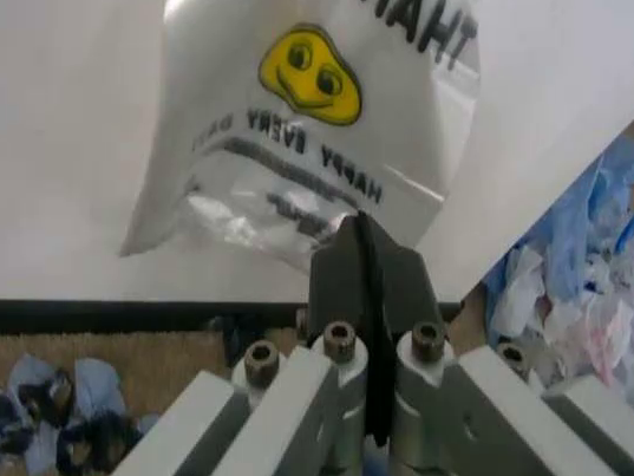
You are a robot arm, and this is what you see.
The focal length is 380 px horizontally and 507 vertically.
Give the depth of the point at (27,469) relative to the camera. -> 424 millimetres, roughly.
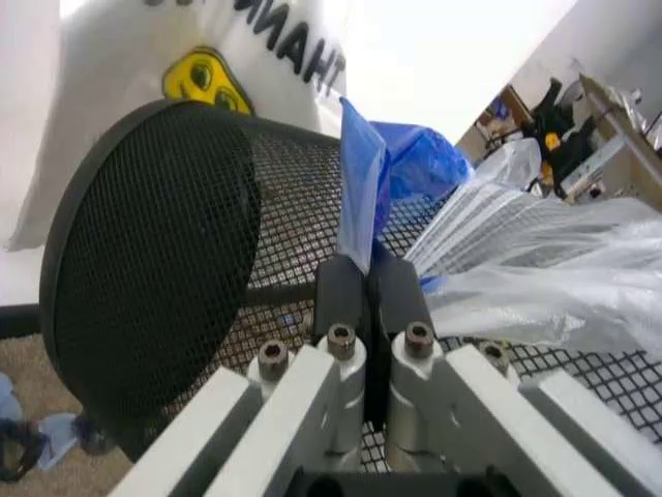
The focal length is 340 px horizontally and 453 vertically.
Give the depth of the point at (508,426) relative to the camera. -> 62 millimetres, roughly.
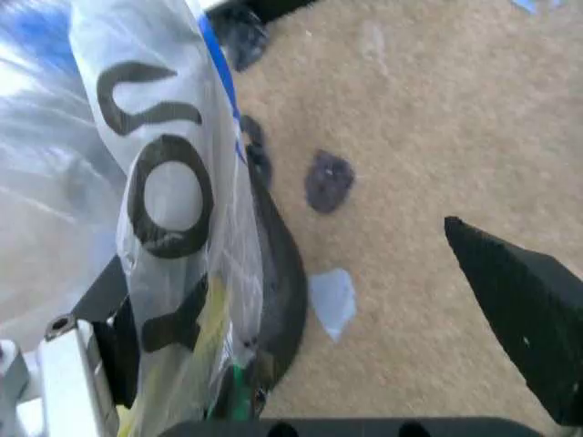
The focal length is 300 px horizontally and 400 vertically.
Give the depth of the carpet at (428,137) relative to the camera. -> 358 millimetres, roughly.
